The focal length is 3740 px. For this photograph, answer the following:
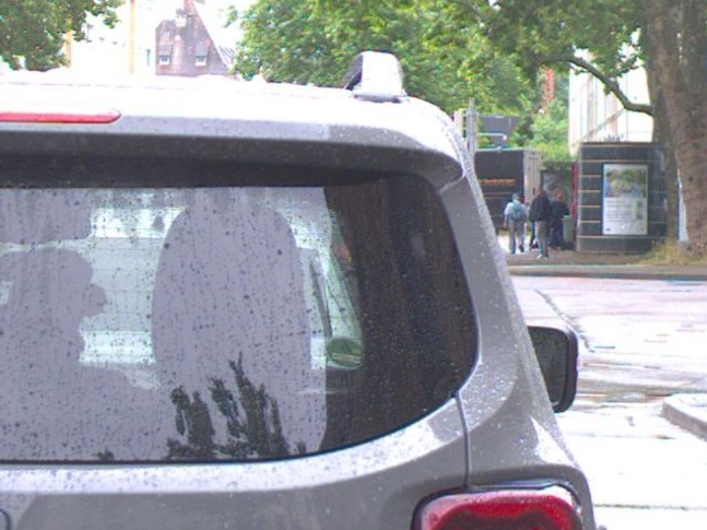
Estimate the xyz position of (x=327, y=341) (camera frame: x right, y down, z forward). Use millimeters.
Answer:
(-31, 89, 4419)

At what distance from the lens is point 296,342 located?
14.7ft

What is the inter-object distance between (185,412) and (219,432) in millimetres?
82

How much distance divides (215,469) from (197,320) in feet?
0.59

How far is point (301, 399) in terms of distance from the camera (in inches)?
173

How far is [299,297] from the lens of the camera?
4.42 m

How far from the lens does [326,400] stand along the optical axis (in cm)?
450

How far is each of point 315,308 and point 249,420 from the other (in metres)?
0.17

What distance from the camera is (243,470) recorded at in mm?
4405

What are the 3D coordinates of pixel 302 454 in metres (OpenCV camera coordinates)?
(-0.06, 0.22, 4.37)

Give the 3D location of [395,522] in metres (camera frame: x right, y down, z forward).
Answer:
(0.05, 0.30, 4.44)

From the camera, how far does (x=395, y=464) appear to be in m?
4.42

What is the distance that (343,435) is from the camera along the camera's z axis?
175 inches

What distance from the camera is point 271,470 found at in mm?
4431

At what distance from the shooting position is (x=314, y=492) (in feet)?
14.5
